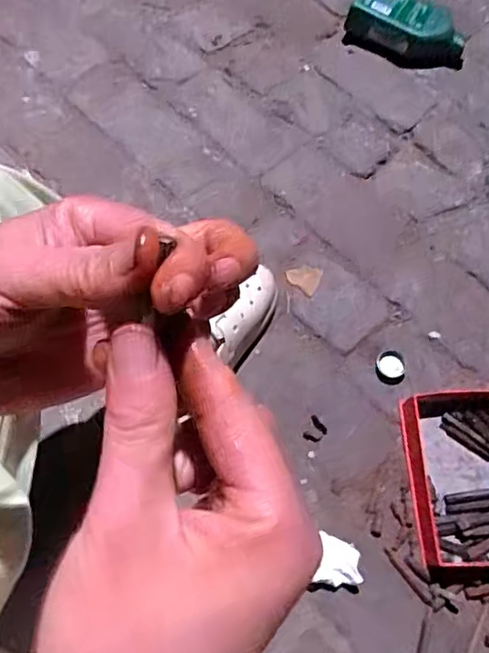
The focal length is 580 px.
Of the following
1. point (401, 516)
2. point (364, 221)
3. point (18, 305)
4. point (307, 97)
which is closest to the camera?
point (18, 305)

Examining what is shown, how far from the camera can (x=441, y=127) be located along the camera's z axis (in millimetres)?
1006

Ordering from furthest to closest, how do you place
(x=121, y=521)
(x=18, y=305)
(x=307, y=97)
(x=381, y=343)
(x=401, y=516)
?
(x=307, y=97) → (x=381, y=343) → (x=401, y=516) → (x=18, y=305) → (x=121, y=521)

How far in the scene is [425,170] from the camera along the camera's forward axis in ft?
3.220

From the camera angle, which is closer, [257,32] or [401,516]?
[401,516]

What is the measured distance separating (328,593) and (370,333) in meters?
0.344

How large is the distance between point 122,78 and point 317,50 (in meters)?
0.374

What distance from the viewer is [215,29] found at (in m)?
1.082

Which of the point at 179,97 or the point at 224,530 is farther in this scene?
the point at 179,97

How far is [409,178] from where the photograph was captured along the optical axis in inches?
38.11

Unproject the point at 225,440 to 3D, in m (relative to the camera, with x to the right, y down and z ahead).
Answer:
(-0.006, 0.033, 0.170)

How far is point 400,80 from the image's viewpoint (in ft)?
3.435

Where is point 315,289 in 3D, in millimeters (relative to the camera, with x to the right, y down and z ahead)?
(105, -56, 861)

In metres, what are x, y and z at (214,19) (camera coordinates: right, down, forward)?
(-0.059, -0.593, 1.095)

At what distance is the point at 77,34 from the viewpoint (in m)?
1.036

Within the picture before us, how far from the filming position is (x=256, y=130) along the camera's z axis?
989 mm

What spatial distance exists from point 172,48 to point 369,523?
34.17 inches

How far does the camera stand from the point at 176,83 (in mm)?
1009

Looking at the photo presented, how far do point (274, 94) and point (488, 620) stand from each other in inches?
33.51

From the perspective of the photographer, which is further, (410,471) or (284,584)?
(410,471)

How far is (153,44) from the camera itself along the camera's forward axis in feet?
3.447

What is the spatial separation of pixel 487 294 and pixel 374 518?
0.385 m

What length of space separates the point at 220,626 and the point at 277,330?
2.297ft
